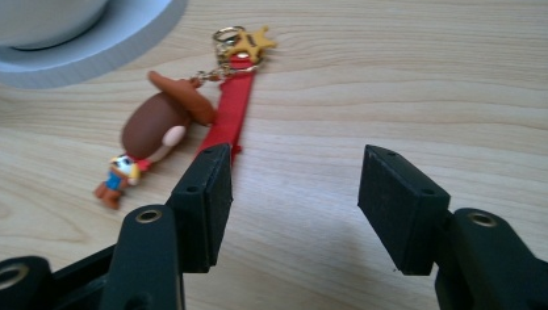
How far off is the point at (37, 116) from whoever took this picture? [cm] Approx. 17.8 centimetres
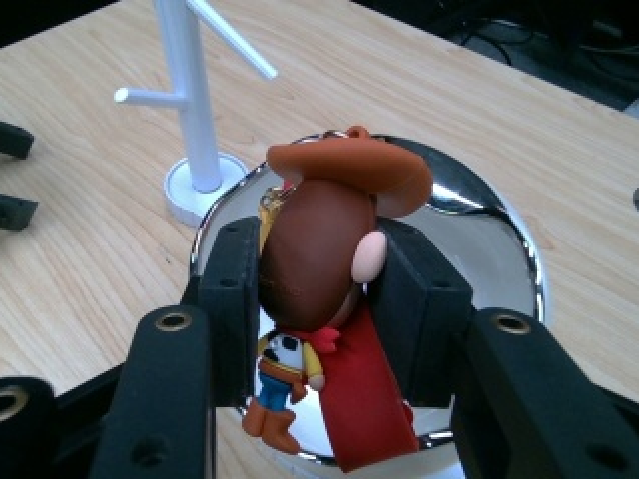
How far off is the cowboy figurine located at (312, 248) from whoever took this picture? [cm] Approx. 9.2 centimetres
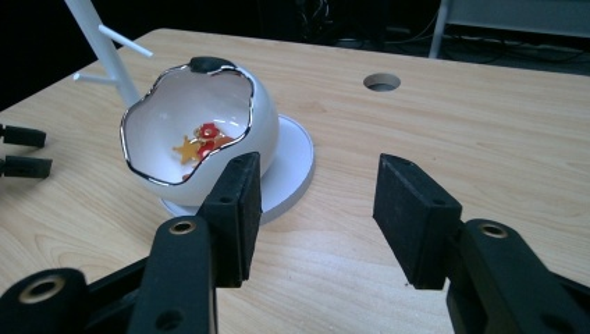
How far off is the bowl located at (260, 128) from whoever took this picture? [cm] Approx. 23.2 centimetres
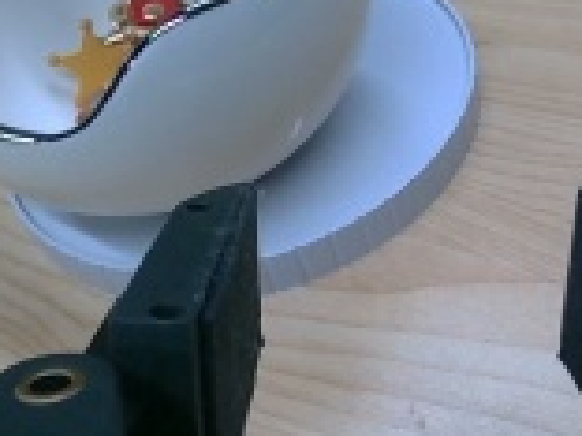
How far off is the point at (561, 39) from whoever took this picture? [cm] Approx. 28.7 centimetres
